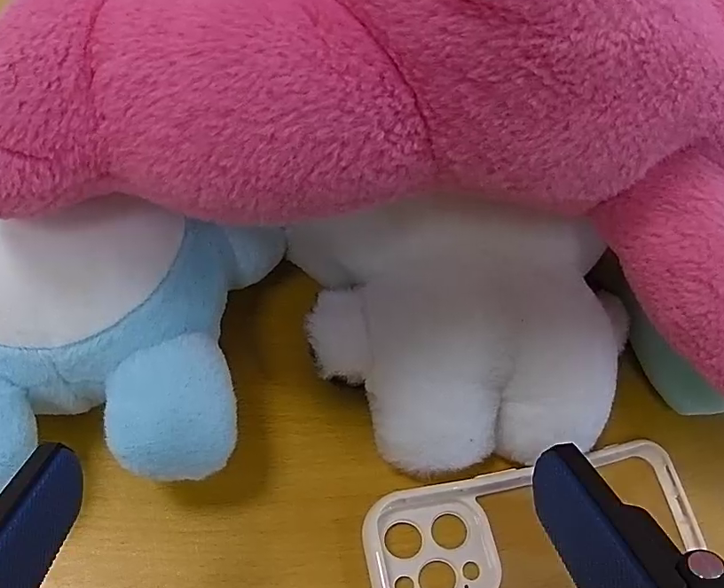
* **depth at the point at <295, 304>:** 0.30 m
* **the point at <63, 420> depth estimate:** 0.23 m
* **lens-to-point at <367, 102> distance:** 0.13 m
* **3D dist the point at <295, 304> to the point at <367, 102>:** 0.17 m
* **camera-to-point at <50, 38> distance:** 0.12 m
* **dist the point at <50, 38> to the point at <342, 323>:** 0.16 m
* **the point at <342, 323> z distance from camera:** 0.23 m
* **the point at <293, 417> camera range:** 0.25 m
